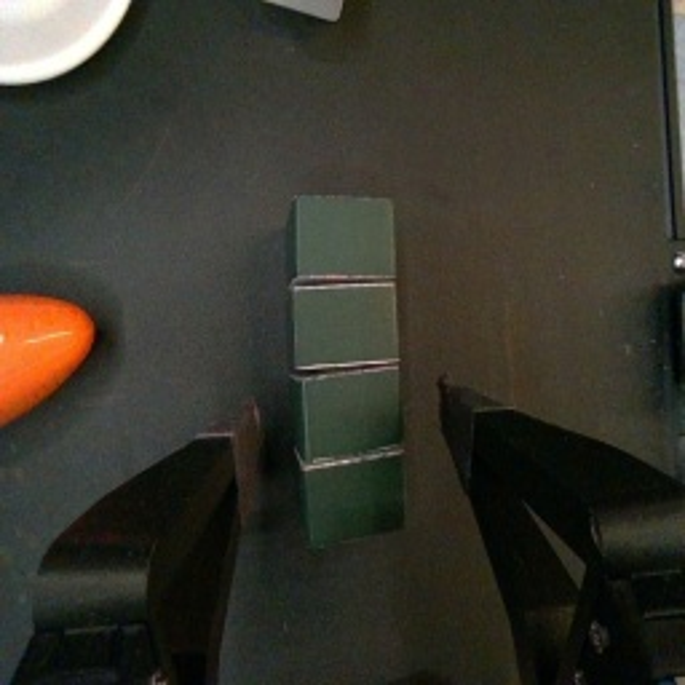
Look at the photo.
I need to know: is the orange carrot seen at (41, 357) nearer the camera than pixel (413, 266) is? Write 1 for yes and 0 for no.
1
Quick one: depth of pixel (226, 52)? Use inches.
That's 7.3 inches.
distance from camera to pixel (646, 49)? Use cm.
Looks like 22.7 centimeters.
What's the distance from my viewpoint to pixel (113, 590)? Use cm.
I'd estimate 6.9 centimeters.
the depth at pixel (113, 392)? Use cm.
Approximately 17.7 centimeters.
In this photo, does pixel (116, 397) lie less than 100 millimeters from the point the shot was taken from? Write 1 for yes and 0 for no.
0
